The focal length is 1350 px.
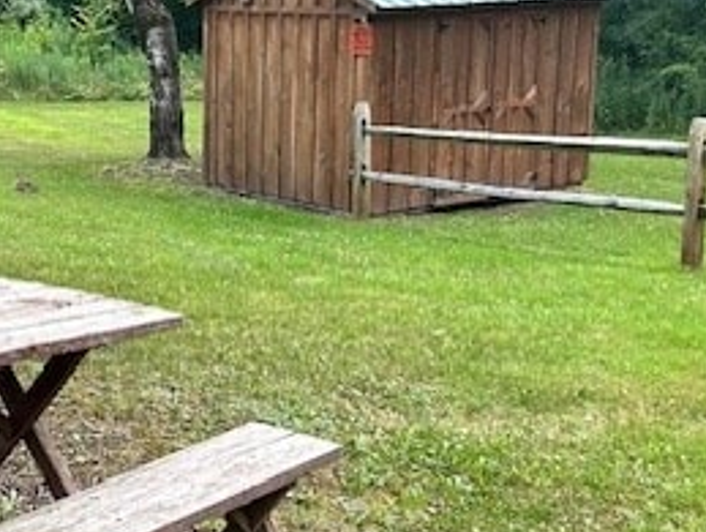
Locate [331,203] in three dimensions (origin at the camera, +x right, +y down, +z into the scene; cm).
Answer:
(-19, -51, 1113)

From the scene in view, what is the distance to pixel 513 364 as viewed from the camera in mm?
6115

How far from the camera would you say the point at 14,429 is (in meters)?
3.90

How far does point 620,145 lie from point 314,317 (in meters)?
3.12

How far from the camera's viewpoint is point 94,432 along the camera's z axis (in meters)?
4.94

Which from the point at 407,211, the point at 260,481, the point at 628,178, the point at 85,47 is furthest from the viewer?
the point at 85,47

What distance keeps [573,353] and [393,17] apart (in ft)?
16.2

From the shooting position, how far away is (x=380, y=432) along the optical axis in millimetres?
5076

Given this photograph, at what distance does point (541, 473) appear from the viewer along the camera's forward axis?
15.5 feet

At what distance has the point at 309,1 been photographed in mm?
11015

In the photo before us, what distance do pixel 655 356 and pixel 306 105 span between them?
5371 mm

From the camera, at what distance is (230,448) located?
364cm

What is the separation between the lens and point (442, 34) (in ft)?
36.5

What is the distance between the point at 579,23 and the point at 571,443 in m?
7.77

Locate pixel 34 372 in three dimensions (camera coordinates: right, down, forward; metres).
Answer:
(-1.36, 0.46, 5.67)

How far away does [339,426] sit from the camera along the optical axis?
5120 millimetres

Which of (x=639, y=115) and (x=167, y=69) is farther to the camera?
(x=639, y=115)

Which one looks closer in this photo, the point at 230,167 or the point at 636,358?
the point at 636,358

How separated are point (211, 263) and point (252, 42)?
13.0 ft

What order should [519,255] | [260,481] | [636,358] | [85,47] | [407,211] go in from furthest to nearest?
1. [85,47]
2. [407,211]
3. [519,255]
4. [636,358]
5. [260,481]

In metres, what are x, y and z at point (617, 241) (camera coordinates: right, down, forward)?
(1.86, -0.18, 10.07)

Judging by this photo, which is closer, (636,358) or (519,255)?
(636,358)

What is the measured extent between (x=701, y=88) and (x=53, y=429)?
48.5 feet
